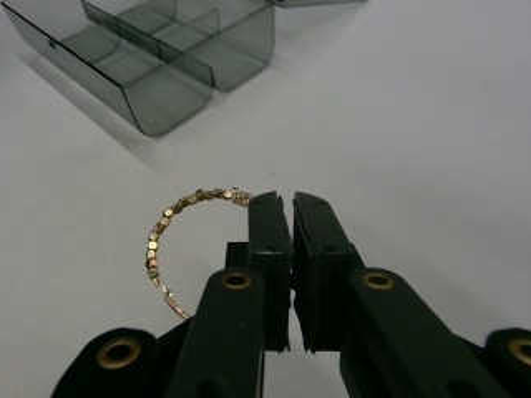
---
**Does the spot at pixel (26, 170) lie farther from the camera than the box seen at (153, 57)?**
No

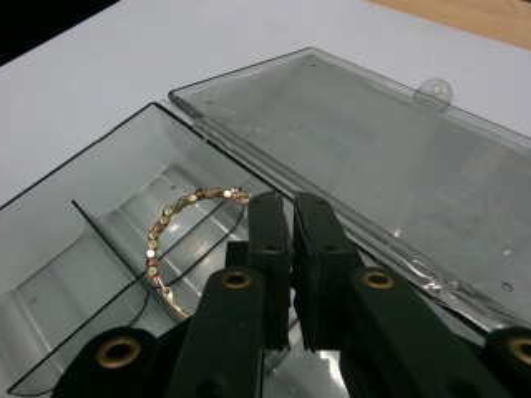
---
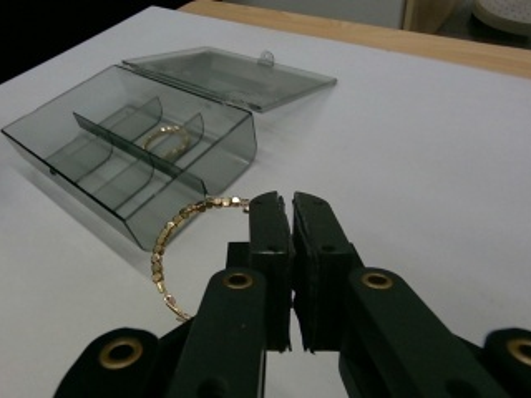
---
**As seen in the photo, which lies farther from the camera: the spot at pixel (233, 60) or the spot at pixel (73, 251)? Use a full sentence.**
Of the spot at pixel (233, 60) and the spot at pixel (73, 251), the one farther from the camera is the spot at pixel (233, 60).

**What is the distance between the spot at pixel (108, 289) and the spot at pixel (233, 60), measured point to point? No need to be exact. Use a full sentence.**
From the spot at pixel (108, 289) to the spot at pixel (233, 60) it is 29 cm.

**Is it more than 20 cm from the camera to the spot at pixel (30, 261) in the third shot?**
Yes

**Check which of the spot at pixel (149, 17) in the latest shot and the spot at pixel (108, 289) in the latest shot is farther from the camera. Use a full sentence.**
Seen from the camera, of the spot at pixel (149, 17) in the latest shot and the spot at pixel (108, 289) in the latest shot the further one is the spot at pixel (149, 17) in the latest shot.

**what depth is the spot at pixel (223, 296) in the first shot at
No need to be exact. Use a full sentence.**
The camera sees the spot at pixel (223, 296) in the first shot at a depth of 6 cm.

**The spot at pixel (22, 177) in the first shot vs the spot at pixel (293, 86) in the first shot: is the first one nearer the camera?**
Yes

